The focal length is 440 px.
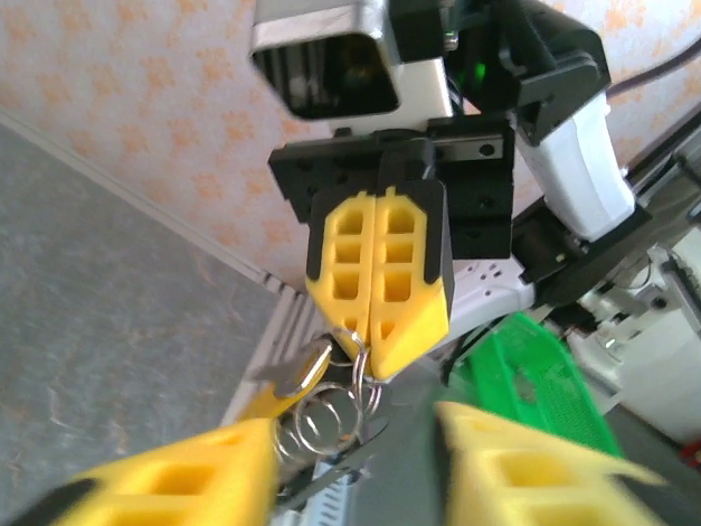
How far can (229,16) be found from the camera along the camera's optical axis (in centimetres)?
62.3

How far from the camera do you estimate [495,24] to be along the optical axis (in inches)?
9.07

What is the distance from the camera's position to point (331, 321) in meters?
0.154

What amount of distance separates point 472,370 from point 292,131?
1.838 feet

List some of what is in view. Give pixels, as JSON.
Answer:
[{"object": "keyring", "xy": [320, 422]}]

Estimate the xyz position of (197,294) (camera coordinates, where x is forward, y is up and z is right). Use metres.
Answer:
(0.610, -0.044, -0.214)

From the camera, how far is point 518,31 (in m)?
0.228

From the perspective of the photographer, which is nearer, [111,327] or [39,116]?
[111,327]

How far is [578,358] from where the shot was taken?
1255mm

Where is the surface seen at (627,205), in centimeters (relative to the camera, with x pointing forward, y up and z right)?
(38.6, 5.1, 24.4)

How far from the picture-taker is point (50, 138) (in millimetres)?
735

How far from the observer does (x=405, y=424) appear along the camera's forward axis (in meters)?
0.664

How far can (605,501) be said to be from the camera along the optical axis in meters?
0.058

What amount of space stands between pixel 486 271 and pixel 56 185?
579 millimetres

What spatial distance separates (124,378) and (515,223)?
0.441 meters

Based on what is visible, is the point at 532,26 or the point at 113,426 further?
the point at 113,426

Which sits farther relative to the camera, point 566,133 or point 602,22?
point 602,22

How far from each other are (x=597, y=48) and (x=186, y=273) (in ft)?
1.804
